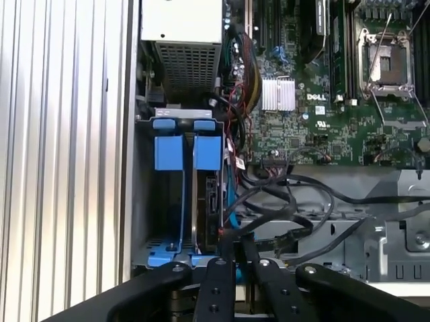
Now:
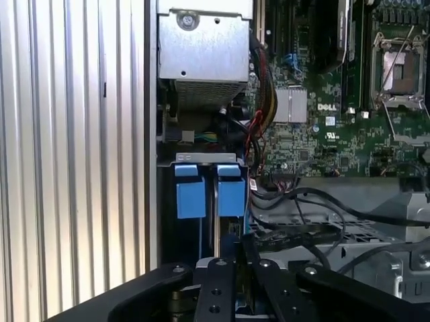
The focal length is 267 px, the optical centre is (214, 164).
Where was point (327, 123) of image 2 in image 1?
[317, 112]
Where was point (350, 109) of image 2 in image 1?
[338, 96]
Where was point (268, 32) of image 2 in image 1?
[256, 28]
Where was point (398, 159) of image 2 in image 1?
[392, 148]
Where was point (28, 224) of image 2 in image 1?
[28, 206]
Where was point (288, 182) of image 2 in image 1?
[279, 169]
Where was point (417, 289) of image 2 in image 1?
[416, 272]
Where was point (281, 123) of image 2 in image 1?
[270, 111]
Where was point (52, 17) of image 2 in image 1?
[64, 21]
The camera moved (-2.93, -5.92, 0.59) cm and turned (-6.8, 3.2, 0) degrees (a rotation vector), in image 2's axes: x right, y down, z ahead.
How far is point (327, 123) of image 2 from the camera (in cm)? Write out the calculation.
Match in image 1: (317, 112)
Lens distortion: small
With the camera's turn undone = (317, 112) rotated by (6.8, -3.2, 0) degrees = (303, 80)
Disparity in y = 80 − 123 = -43 px
Pixels from centre = 80 − 164 = -84 px
Depth = (focal length × move down − pixels from centre × move ahead) / disparity = (267 × (-5.92) − (-84) × 0.59) / (-43) = (-1580.64 − (-49.56)) / (-43) = -1531.08 / (-43) = 35.6 cm
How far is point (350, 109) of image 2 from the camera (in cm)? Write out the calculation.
Match in image 1: (338, 96)
Lens distortion: small
With the camera's turn undone = (338, 96) rotated by (6.8, -3.2, 0) degrees = (325, 63)
Disparity in y = 63 − 109 = -46 px
Pixels from centre = 63 − 164 = -101 px
Depth = (focal length × move down − pixels from centre × move ahead) / disparity = (267 × (-5.92) − (-101) × 0.59) / (-46) = (-1580.64 − (-59.59)) / (-46) = -1521.05 / (-46) = 33.1 cm
